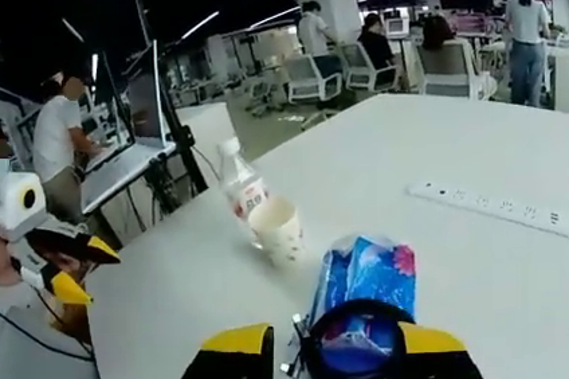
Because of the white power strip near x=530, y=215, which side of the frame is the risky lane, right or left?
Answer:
right
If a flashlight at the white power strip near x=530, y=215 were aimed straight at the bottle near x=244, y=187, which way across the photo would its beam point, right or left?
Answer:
left
